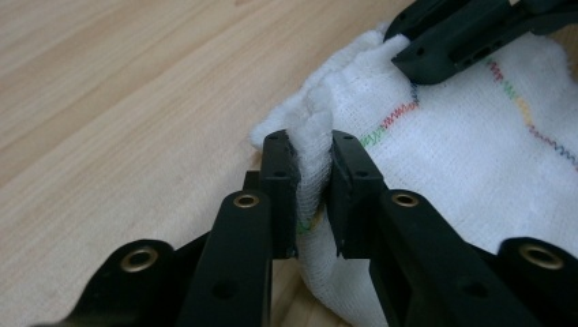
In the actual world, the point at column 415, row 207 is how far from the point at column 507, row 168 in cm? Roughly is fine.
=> Somewhere around 7 cm.
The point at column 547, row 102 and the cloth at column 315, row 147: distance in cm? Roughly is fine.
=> approx 11 cm
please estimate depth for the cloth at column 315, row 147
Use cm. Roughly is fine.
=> 10 cm.
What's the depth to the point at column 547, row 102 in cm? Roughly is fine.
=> That's 13 cm.
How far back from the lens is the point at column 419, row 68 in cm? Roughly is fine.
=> Approximately 12 cm.
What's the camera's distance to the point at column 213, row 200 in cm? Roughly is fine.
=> Around 11 cm.
